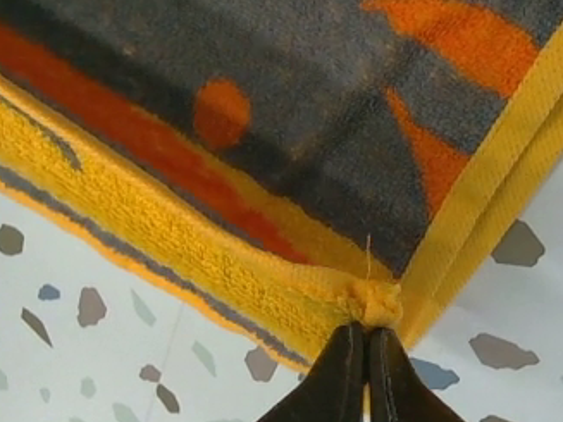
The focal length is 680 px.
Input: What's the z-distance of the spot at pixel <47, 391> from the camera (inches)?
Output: Approx. 11.8 inches.
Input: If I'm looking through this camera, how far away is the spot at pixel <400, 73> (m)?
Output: Approx. 0.174 meters.
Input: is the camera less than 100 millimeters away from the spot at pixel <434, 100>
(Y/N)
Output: N.
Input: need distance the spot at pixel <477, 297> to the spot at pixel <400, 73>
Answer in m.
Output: Approx. 0.070 meters.
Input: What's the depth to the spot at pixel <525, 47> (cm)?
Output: Approx. 15.8 centimeters.
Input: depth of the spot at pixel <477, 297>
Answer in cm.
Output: Approx. 19.5 centimeters.
